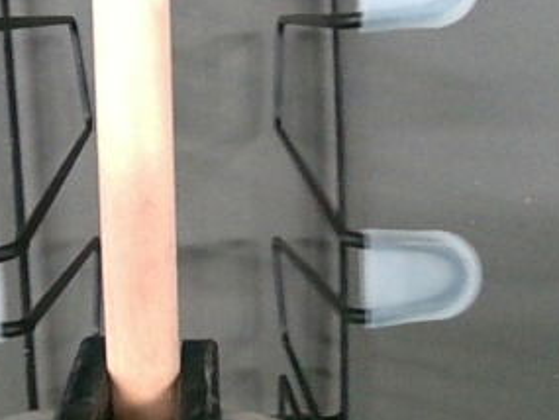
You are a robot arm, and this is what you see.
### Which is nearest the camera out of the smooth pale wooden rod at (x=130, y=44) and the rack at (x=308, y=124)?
the smooth pale wooden rod

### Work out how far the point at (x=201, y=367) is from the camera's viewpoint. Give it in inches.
5.9in

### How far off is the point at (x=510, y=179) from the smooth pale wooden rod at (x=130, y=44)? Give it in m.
0.236m

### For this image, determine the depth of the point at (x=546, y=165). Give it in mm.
331mm

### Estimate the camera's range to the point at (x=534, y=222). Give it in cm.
33.6cm

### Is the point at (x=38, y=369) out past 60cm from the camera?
no

